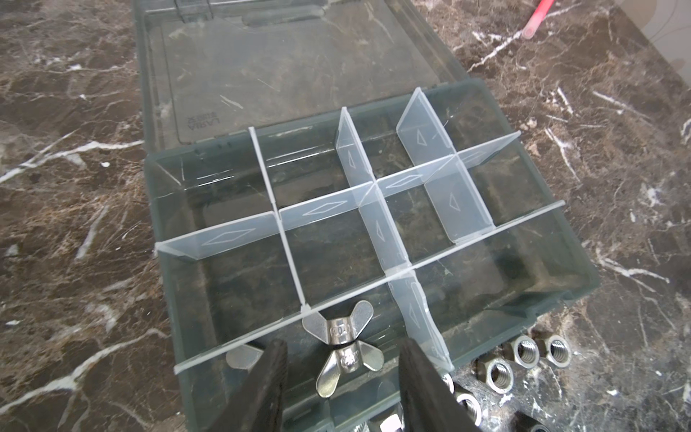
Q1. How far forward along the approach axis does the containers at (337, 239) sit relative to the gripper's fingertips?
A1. 12.4 centimetres

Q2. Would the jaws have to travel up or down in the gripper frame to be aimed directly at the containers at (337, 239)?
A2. down

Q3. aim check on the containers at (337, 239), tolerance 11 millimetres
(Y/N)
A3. N

